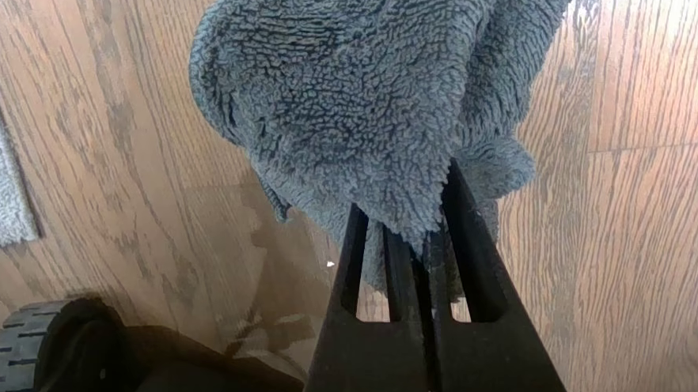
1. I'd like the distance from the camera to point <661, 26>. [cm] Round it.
41 cm
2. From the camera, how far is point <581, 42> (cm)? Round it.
42 cm
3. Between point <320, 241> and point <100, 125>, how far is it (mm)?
227 mm
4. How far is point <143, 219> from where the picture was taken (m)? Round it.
0.50 m
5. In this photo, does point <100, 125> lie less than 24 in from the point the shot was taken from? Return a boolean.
true
